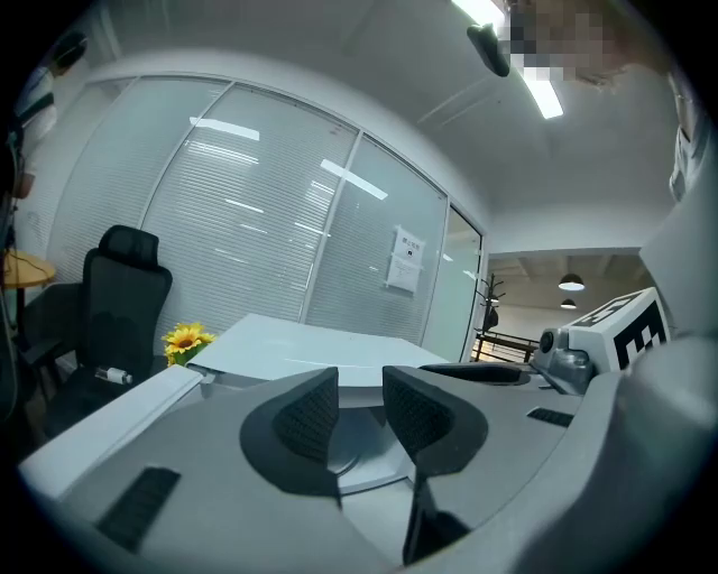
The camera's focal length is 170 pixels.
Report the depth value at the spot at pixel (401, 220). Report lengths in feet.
4.2 ft

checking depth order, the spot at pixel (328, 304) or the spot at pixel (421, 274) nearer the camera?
The spot at pixel (328, 304)

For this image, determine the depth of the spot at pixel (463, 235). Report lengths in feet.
5.9 ft

